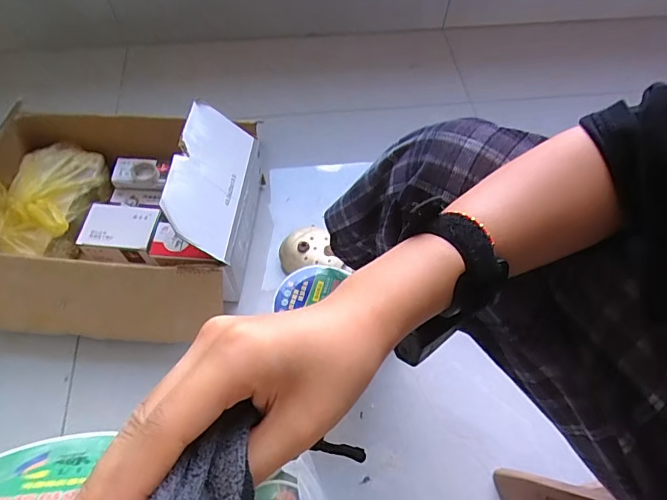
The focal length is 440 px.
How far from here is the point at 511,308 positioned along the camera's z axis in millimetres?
329

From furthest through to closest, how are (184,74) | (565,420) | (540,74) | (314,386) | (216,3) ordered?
(184,74) > (216,3) > (540,74) > (565,420) > (314,386)

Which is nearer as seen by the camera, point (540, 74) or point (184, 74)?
point (540, 74)

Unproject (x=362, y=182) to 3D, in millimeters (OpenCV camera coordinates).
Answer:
(29, -69, 454)

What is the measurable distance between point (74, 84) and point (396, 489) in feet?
4.422

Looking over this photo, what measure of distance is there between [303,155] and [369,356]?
1.042 meters

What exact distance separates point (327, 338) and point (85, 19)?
127.0cm

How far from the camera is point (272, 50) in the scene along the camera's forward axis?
46.34 inches

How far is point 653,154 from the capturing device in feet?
0.793

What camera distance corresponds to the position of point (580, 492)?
1.663ft

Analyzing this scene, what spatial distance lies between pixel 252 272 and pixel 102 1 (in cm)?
75.5

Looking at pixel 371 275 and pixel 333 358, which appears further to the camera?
pixel 371 275

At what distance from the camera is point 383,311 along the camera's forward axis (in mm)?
206

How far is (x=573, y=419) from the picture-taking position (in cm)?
36.0

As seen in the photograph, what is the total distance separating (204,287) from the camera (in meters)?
0.653

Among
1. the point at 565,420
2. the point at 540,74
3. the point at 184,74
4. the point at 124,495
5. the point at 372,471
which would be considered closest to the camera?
the point at 124,495

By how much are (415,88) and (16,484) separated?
940 mm

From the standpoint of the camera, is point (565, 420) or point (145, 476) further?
point (565, 420)

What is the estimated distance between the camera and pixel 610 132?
0.259 m

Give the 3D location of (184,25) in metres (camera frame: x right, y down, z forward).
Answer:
(-0.390, -0.589, 1.160)

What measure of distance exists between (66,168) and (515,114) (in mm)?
956

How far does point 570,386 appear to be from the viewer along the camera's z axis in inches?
13.14

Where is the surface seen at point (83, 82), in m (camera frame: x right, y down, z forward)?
(-0.726, -0.484, 1.281)
